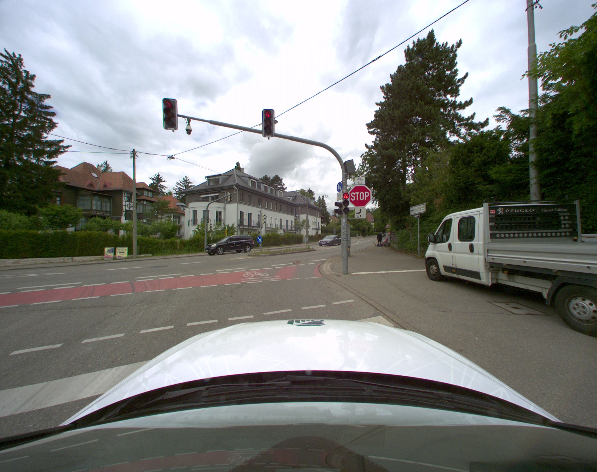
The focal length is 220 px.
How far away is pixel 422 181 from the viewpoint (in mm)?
13195

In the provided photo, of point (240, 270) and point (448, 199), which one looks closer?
point (240, 270)

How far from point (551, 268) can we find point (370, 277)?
4659 millimetres

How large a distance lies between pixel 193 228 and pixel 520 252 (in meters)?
37.9

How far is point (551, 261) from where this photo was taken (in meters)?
3.65

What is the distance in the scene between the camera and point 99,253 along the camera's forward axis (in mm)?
20245

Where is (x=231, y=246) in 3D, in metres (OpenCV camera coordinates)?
(-7.05, 1.13, 22.06)

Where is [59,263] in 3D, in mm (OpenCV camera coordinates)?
(-19955, 2333, 18353)

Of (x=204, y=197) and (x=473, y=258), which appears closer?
(x=473, y=258)

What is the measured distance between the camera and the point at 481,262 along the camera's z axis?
5.24m

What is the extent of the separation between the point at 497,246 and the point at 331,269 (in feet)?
20.5

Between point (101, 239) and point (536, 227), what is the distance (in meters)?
28.2

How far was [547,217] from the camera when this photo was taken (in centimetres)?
508

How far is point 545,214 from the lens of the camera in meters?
5.65

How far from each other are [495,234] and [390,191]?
12.5 m

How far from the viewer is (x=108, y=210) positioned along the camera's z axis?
4190 centimetres

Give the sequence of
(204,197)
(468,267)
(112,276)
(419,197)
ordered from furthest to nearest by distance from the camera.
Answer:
(204,197)
(419,197)
(112,276)
(468,267)

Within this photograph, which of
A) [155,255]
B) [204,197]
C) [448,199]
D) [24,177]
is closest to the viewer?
[448,199]

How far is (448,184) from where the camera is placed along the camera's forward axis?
36.2 feet

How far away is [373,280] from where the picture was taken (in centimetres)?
836

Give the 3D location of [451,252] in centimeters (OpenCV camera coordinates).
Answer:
(426, 51, 639)

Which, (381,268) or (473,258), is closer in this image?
(473,258)

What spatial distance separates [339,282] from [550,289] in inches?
182
